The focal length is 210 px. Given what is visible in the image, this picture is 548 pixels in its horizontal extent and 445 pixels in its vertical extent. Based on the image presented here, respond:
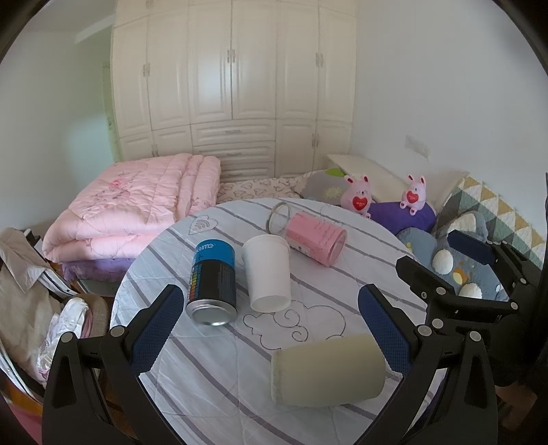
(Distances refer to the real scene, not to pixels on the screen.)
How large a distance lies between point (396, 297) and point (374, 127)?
5.540ft

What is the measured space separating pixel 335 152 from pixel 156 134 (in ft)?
5.882

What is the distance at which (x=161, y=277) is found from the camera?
12.12 inches

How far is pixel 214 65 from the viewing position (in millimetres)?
1393

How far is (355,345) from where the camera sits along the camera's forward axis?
162mm

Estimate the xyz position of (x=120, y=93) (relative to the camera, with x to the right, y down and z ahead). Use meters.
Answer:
(-1.414, -1.252, 1.323)

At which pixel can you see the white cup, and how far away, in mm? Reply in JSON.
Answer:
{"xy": [267, 274], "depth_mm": 257}

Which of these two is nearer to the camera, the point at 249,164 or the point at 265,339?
the point at 265,339

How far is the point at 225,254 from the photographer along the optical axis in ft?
0.941

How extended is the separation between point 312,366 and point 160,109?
6.858 ft

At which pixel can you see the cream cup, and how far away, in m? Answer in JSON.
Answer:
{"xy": [327, 371], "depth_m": 0.147}

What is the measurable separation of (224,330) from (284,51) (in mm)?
2027

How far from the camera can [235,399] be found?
16.7cm

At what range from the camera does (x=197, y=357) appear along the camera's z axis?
206 millimetres

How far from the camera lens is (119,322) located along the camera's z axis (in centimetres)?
22.8

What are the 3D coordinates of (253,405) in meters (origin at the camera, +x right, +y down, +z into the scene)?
(-0.017, 0.191, 0.162)

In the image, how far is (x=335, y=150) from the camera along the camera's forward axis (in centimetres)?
200.1

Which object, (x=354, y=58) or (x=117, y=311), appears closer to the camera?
(x=117, y=311)
